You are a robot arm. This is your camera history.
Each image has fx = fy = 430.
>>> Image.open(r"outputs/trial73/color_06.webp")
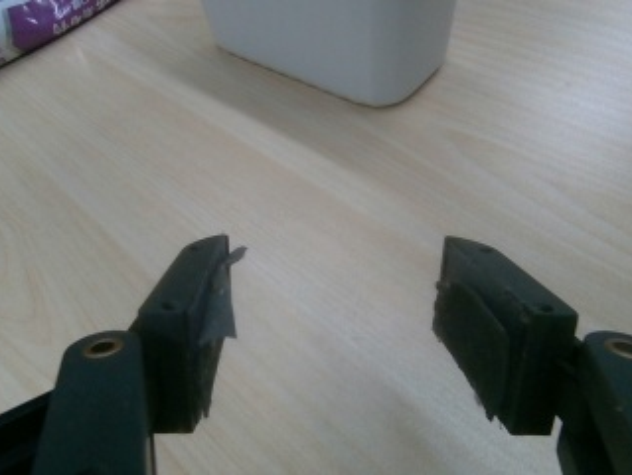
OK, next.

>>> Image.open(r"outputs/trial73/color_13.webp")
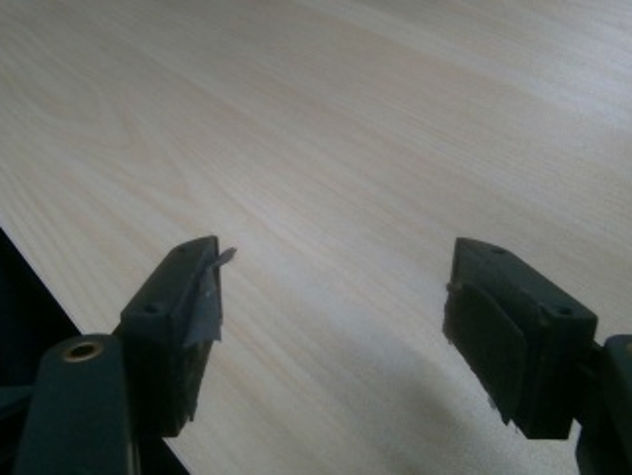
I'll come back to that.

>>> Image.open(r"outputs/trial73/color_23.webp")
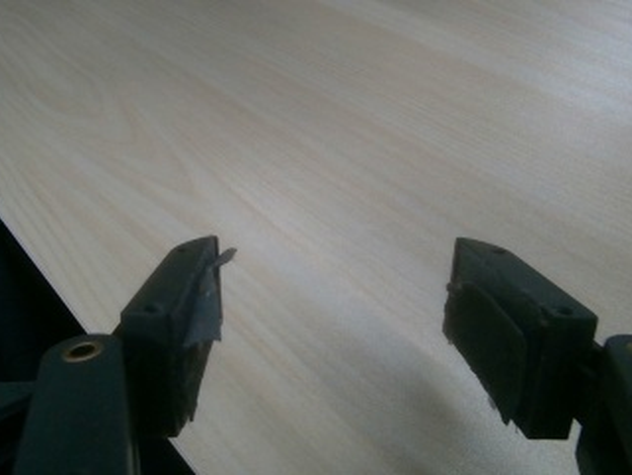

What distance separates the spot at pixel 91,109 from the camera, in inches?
8.2 inches.
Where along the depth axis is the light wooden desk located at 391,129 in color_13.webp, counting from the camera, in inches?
7.3 inches.
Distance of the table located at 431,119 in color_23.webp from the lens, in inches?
7.2 inches.
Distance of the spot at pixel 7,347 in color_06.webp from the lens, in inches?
6.7 inches.
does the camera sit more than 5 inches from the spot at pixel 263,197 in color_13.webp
Yes.
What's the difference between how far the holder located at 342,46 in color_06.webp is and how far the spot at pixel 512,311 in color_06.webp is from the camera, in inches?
5.1 inches.
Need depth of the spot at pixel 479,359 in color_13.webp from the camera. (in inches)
3.5 inches.
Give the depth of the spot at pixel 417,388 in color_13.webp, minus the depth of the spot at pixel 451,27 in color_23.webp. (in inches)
-3.2 inches.
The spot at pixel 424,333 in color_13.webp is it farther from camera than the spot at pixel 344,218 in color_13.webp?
No.
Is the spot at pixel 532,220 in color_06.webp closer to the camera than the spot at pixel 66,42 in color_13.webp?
Yes.
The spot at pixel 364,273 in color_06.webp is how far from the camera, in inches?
6.9 inches.
